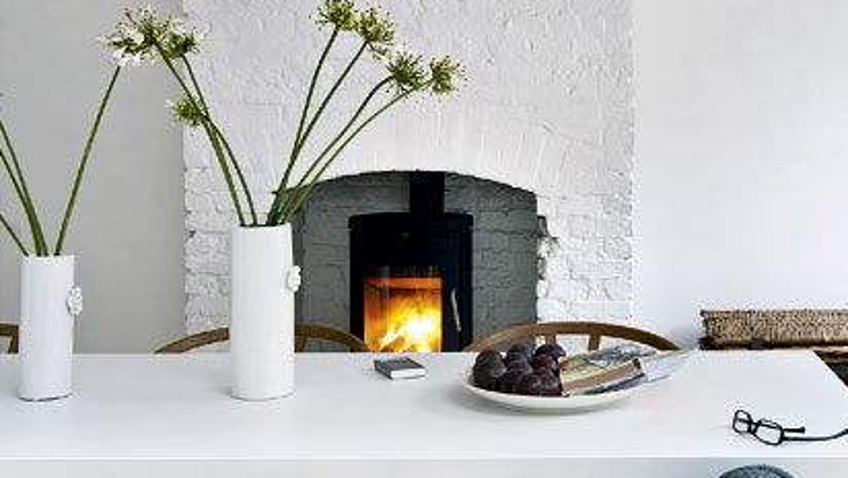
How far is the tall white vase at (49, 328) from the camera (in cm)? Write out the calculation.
Opposite edges: (49, 256), (49, 400)
True size ≈ 26.0 cm
Size in the image = 400 − 256 = 144 px
Focal length ≈ 1280 px
Distance = focal length × true size ÷ size in the image = 1280 × 26.0 ÷ 144 = 231.1 cm
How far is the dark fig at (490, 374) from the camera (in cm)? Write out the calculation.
Opposite edges: (471, 371), (506, 371)
True size ≈ 6.2 cm
Size in the image = 506 − 471 = 35 px
Distance = focal length × true size ÷ size in the image = 1280 × 6.2 ÷ 35 = 226.7 cm
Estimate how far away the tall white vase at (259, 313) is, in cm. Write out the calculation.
Opposite edges: (264, 226), (264, 401)
True size ≈ 31.8 cm
Size in the image = 401 − 226 = 175 px
Distance = focal length × true size ÷ size in the image = 1280 × 31.8 ÷ 175 = 232.6 cm
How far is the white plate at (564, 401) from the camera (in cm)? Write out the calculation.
Opposite edges: (463, 384), (636, 392)
True size ≈ 29.7 cm
Size in the image = √((636 − 463)² + (392 − 384)²) = 173 px
Distance = focal length × true size ÷ size in the image = 1280 × 29.7 ÷ 173 = 219.7 cm
